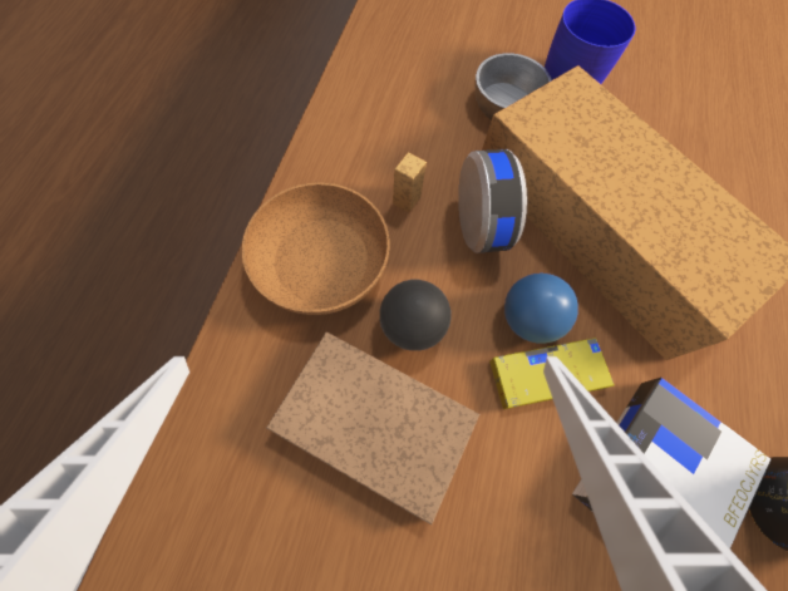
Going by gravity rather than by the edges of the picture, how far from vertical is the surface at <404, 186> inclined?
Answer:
Approximately 0°
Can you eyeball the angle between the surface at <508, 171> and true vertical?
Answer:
Approximately 89°
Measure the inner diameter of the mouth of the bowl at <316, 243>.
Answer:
Approximately 12 centimeters
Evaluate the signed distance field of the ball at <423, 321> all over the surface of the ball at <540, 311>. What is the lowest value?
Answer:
Approximately 5 centimeters
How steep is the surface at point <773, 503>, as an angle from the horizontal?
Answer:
Approximately 90°
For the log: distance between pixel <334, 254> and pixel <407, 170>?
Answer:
Approximately 10 centimeters
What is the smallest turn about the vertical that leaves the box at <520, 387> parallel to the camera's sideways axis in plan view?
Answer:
Approximately 11°
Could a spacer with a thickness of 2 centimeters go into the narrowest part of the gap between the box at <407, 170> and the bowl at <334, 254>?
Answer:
Yep
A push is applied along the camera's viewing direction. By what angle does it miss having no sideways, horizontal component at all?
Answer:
Approximately 22°
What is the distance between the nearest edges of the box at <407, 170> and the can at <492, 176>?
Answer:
Approximately 3 centimeters
